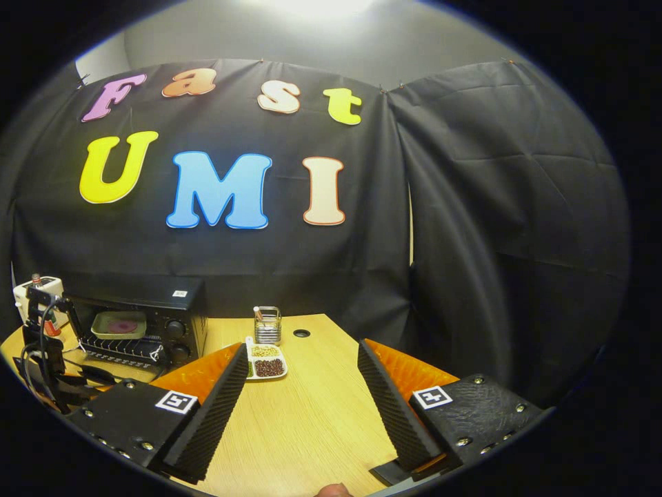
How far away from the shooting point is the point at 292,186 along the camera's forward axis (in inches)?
27.89

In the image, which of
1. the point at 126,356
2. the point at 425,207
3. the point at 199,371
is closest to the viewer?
the point at 199,371

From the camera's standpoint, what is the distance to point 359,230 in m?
0.84

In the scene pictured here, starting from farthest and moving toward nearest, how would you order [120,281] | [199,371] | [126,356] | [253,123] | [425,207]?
[425,207] → [253,123] → [120,281] → [126,356] → [199,371]

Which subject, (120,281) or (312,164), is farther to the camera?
(312,164)

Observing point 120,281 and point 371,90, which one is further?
point 371,90

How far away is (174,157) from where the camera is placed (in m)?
0.53

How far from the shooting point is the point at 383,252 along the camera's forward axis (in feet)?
2.80

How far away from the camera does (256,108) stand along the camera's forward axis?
0.64 metres

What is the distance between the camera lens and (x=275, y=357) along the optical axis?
0.46 m

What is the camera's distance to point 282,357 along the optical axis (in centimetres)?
46.1

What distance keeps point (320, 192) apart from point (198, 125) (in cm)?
52.3

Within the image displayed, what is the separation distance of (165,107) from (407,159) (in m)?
1.04

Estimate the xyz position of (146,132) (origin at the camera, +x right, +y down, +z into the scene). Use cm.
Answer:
(-62.1, -48.0, 46.2)

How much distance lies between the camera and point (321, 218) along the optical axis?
0.76 m

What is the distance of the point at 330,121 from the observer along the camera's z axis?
77.3 centimetres

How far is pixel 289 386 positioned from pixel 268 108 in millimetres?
984

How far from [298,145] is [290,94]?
12.16 inches

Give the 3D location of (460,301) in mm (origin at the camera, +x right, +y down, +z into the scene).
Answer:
(488, 216, 696)

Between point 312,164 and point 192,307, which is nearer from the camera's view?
point 192,307

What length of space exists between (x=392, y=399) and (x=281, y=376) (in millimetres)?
424

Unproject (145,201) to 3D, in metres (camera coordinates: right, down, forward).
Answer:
(-0.572, -0.177, 0.501)

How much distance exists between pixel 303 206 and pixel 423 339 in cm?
77.5
